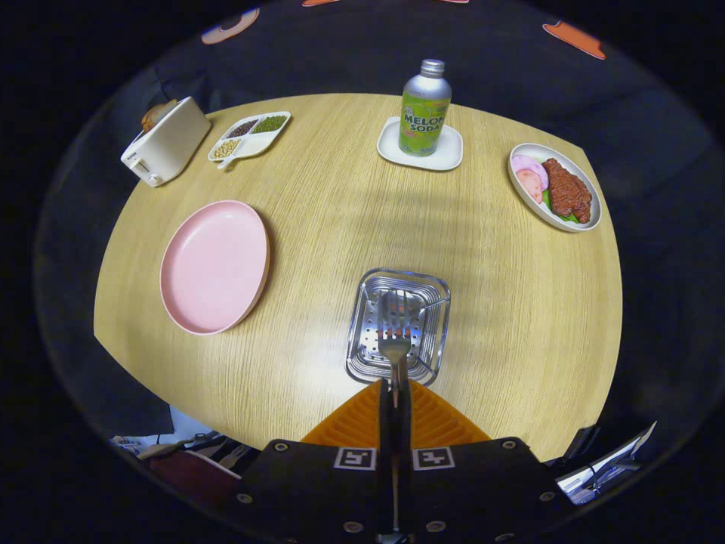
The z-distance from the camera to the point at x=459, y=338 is 0.26 meters.
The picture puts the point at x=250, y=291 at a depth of 0.29 meters.
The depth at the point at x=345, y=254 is 0.30 meters.
